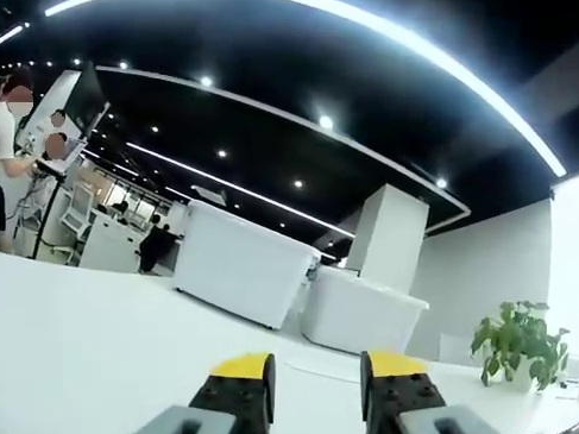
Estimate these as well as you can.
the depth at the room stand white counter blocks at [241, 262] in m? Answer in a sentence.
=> The camera's distance to the room stand white counter blocks at [241, 262] comes out to 0.70 m.
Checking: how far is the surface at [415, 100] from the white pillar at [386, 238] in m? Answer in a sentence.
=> In the real scene, the surface at [415, 100] and the white pillar at [386, 238] are separated by 1.74 m, point to point.
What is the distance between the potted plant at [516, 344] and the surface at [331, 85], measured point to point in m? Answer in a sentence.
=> The direct distance between the potted plant at [516, 344] and the surface at [331, 85] works out to 2.65 m.
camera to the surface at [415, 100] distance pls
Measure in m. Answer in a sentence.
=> The distance from the camera to the surface at [415, 100] is 2.08 m.
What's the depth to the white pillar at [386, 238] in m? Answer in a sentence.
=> Looking through the camera, the white pillar at [386, 238] is about 3.02 m away.
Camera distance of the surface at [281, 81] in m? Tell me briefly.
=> The surface at [281, 81] is at a depth of 2.58 m.
